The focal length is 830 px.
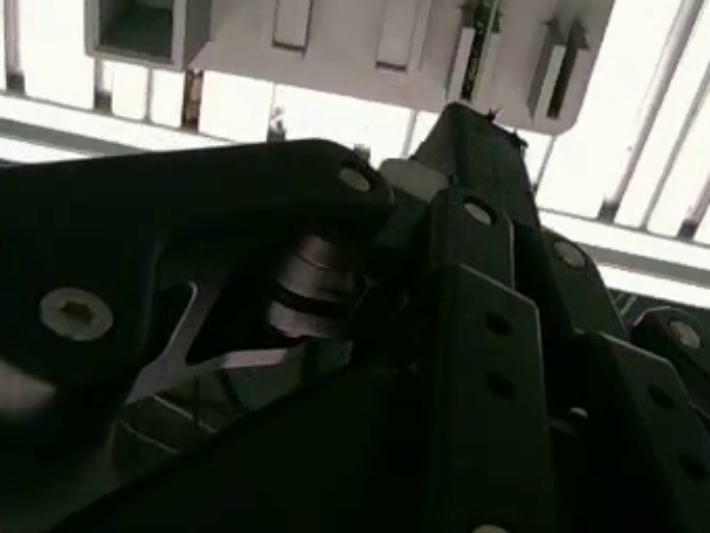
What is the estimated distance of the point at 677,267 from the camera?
0.400 meters

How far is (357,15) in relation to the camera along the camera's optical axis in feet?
1.088

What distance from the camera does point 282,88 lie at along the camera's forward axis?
36.6 centimetres

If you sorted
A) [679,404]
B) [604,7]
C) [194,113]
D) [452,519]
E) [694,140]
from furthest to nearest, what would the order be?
[194,113], [694,140], [604,7], [679,404], [452,519]

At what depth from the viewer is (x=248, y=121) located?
1.234 ft

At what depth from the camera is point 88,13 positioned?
308mm

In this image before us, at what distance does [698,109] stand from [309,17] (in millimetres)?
174

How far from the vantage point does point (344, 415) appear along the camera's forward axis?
0.266 feet

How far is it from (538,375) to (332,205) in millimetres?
35

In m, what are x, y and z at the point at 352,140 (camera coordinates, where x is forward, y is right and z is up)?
(0.376, -0.001, 0.058)

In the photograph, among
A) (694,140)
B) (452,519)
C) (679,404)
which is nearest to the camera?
(452,519)

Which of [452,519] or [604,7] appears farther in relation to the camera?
[604,7]

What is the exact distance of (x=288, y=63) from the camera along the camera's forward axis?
34.8 cm

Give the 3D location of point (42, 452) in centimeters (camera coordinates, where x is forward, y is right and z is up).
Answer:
(7.4, -2.7, -1.6)

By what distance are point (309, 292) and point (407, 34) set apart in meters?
0.237

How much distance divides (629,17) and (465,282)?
0.273 m

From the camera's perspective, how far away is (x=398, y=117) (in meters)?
0.368

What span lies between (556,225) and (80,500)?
343 mm

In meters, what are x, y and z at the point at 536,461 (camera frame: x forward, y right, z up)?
(0.077, 0.017, -0.018)

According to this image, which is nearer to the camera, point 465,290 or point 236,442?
point 236,442

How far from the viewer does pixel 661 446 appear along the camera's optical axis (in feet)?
0.275

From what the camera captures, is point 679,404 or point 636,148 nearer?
point 679,404

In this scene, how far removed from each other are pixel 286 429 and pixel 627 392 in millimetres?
39
